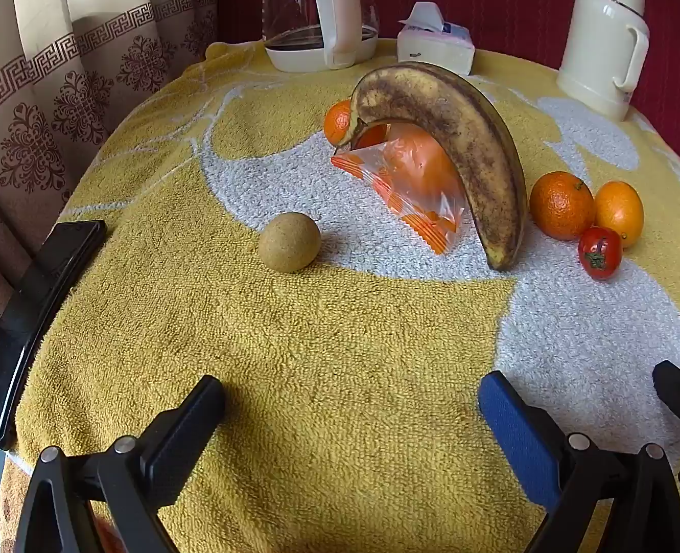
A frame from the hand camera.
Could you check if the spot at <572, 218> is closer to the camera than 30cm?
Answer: Yes
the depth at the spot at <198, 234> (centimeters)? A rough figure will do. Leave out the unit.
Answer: 16
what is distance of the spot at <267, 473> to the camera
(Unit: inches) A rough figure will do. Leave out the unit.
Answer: 4
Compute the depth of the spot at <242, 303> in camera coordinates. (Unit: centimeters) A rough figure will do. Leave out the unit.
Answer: 14
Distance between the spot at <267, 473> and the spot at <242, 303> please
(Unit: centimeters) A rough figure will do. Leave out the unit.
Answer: 7
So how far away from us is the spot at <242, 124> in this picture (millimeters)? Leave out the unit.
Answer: 230
